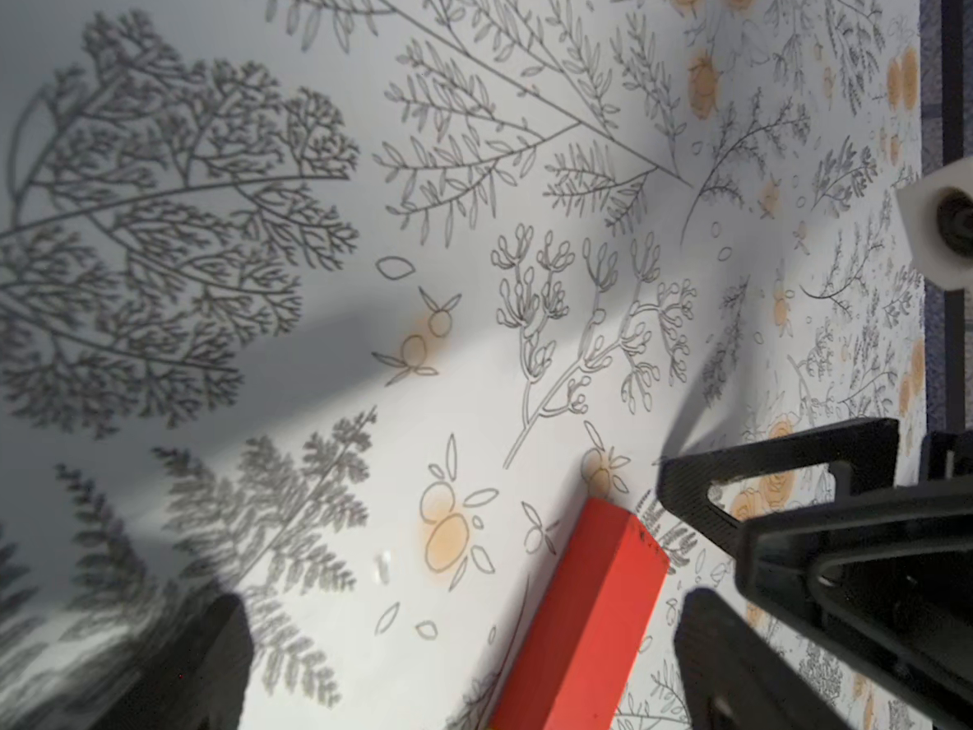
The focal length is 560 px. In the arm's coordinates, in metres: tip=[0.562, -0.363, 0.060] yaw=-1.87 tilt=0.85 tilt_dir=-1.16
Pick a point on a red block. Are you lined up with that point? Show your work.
Red block: pixel (584, 633)
Going straight down, the gripper lands at: (371, 564)
Gap right in the image ~ 0.054 m
Gap up in the image ~ -0.027 m
Image right, in the arm's axes = (cos(yaw), sin(yaw)) = (cos(-1.87), sin(-1.87)) = (-0.295, -0.956)
Image up, in the arm's axes = (-sin(yaw), cos(yaw)) = (0.956, -0.295)
Move = gap right * image right + gap up * image up = 0.054 * (-0.295, -0.956) + (-0.027) * (0.956, -0.295) = (-0.042, -0.044) m
Target = tip + move = (0.562, -0.363) + (-0.042, -0.044) = (0.520, -0.407) m
Length of the move = sqrt((-0.042)**2 + (-0.044)**2) = 0.061 m
Lined up (within 0.02 m)? 0.061 >= 0.02, so no
